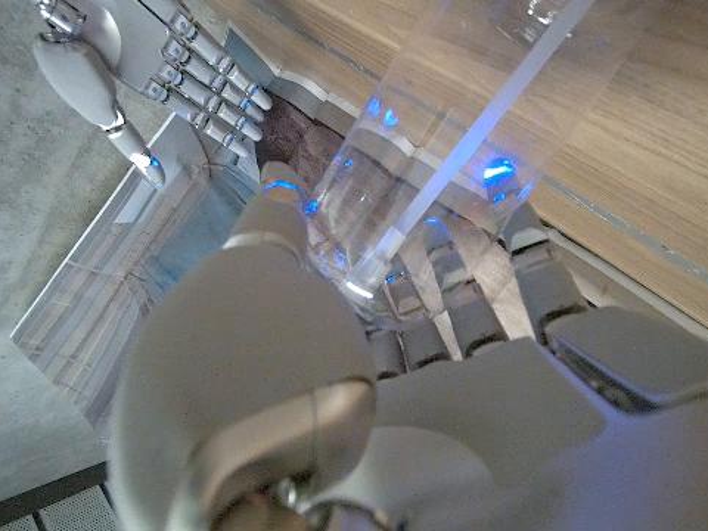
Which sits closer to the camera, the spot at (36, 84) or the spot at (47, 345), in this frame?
the spot at (36, 84)
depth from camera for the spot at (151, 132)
85.0cm
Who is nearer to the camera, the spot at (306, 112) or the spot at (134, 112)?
the spot at (306, 112)
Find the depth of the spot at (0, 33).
60.5cm
